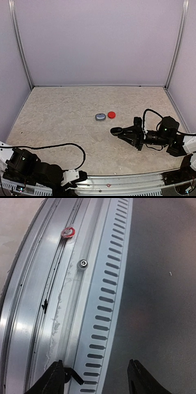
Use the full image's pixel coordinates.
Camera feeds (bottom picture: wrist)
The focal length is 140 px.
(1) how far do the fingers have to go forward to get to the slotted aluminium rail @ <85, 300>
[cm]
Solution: 7.6 centimeters
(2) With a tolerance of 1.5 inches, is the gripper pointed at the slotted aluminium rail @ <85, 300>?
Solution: yes
